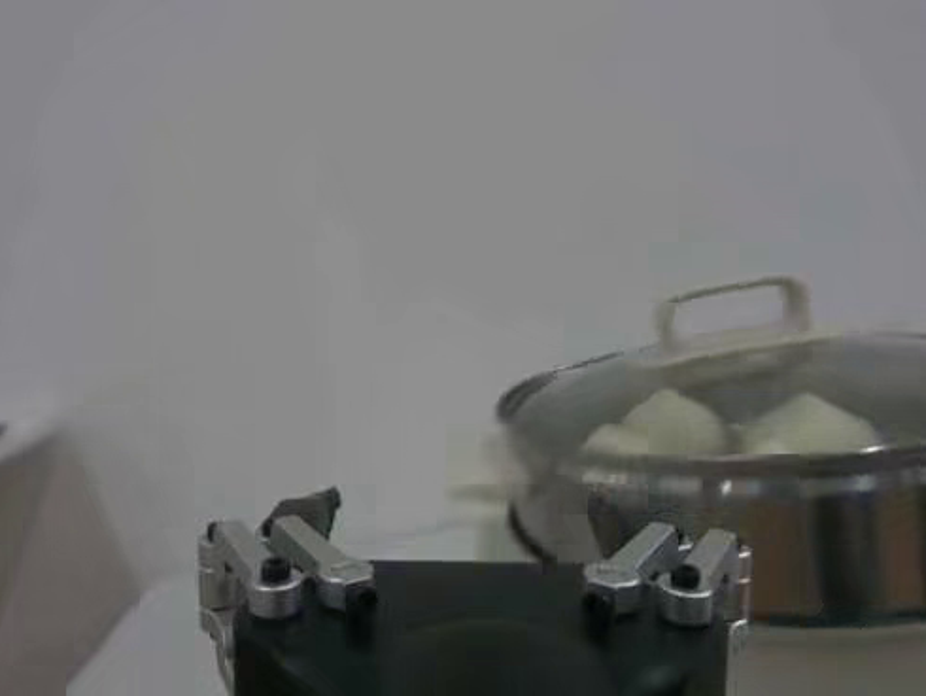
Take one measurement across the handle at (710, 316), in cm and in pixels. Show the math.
Real span ≈ 18.1 cm
Edges: (657, 324), (807, 304)
Span in pixels = sqrt((807 - 657)^2 + (324 - 304)^2) = 151 px
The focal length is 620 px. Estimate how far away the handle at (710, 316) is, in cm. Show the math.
Depth = focal length * real span / span in pixels = 620 * 18.1 / 151 = 74.3 cm
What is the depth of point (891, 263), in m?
0.728
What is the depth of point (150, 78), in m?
0.677
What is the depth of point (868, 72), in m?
0.699
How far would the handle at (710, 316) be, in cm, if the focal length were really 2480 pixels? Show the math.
Depth = focal length * real span / span in pixels = 2480 * 18.1 / 151 = 297.3 cm
